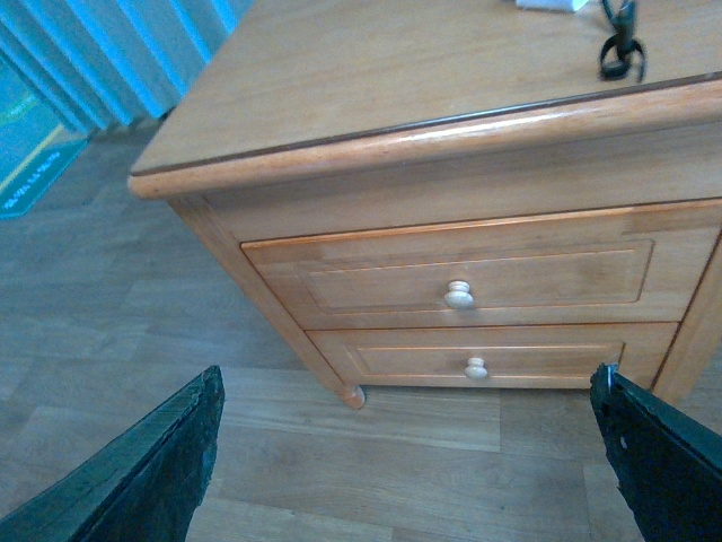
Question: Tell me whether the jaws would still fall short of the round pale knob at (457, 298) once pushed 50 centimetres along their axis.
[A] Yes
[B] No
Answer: B

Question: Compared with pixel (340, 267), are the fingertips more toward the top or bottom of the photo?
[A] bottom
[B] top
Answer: A

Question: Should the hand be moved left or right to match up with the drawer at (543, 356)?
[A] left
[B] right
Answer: B

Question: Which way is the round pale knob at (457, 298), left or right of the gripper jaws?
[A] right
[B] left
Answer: A

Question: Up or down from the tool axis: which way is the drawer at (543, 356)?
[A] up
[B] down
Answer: B

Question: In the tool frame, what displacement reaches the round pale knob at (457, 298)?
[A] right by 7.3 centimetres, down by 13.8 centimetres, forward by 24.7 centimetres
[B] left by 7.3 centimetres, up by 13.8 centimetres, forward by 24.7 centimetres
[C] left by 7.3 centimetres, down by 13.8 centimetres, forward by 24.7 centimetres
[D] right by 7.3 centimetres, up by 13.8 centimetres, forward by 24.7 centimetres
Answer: A

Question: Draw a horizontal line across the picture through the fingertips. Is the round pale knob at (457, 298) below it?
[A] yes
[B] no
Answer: B

